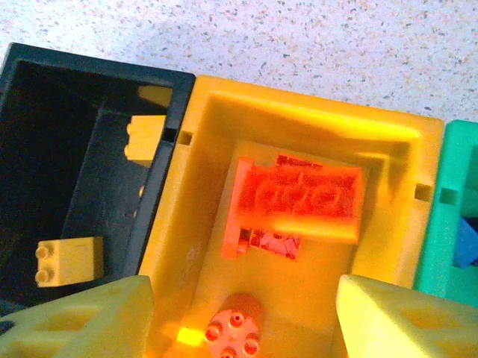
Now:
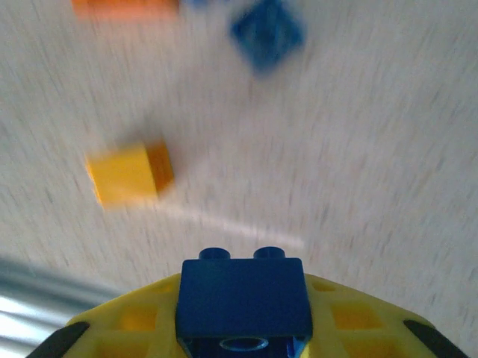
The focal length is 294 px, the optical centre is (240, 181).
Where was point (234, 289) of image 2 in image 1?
moved
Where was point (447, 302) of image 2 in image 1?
out of view
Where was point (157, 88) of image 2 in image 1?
out of view
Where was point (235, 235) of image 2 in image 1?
out of view
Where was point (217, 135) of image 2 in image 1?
out of view
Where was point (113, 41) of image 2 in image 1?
out of view
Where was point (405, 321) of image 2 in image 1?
on the gripper
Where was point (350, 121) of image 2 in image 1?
out of view
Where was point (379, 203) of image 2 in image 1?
out of view
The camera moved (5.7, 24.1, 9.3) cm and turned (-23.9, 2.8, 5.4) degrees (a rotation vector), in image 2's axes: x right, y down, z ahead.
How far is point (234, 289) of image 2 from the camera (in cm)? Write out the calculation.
Match in image 1: it moved, so can't triangulate
Depth by eye ~ 7.2 cm
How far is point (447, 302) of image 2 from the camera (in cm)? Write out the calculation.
Match in image 1: out of view, so can't triangulate
Depth by eye ~ 20.9 cm
